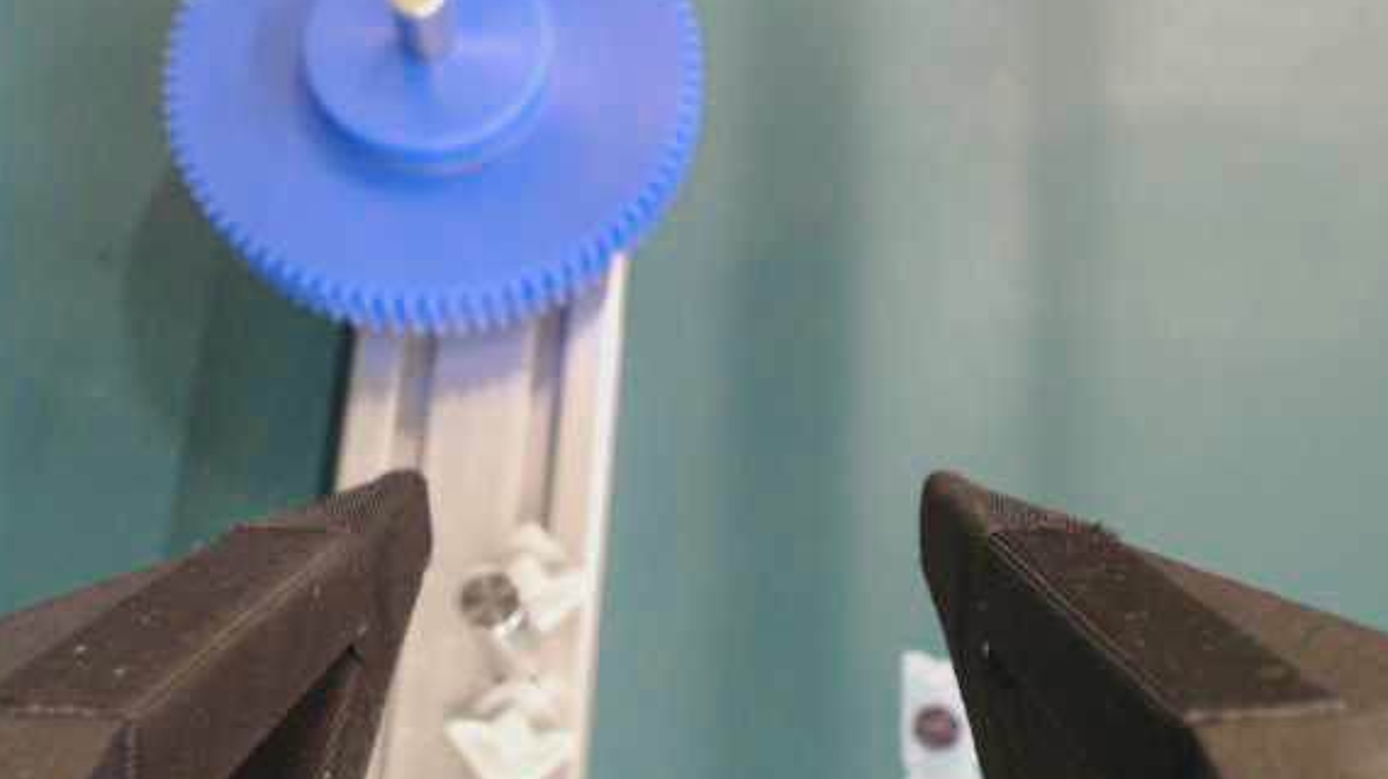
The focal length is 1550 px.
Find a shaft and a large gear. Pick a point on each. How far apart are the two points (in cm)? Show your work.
Shaft: pixel (420, 6), depth ≈ 31.8 cm
Large gear: pixel (434, 164), depth ≈ 33.1 cm
Difference in the image plane ≈ 3.0 cm
Depth difference = 33.1 - 31.8 = 1.3 cm
Straight-line distance = √(difference in the image plane² + depth difference²) = √(3.0² + 1.3²) = 3.3 cm
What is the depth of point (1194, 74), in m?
0.415
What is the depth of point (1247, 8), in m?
0.420
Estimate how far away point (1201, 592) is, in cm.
11.9
